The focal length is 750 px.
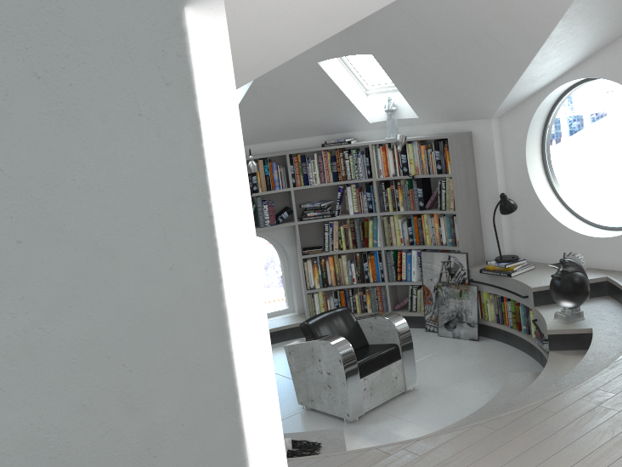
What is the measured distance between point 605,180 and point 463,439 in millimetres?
23504

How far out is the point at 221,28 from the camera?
2.60 m

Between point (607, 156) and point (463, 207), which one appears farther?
point (607, 156)

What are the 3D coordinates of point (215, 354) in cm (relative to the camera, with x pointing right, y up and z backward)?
(-33, -42, -268)

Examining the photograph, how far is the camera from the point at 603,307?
6.34 m

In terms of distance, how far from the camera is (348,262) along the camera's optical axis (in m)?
8.32

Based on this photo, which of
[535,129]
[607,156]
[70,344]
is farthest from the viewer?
[607,156]

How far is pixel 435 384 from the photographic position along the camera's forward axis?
21.7ft

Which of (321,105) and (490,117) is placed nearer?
(490,117)

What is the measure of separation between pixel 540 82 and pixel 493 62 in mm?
762

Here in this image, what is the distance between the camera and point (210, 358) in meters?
2.67

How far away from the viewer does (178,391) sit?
2.60m

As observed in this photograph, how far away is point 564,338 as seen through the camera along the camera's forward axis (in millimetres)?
5966

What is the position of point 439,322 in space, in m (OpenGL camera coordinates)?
(1.33, -0.92, -7.82)

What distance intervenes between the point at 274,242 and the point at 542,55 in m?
3.91

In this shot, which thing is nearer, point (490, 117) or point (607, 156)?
point (490, 117)

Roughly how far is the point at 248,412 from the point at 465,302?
5132mm

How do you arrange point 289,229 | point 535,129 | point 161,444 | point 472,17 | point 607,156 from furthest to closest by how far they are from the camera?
point 607,156, point 289,229, point 535,129, point 472,17, point 161,444

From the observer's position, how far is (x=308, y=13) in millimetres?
3730

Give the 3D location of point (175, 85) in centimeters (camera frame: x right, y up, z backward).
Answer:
(-45, 50, -252)

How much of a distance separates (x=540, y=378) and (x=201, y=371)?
11.7 ft

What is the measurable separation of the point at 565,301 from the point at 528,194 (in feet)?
5.40

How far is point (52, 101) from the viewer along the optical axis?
2288mm
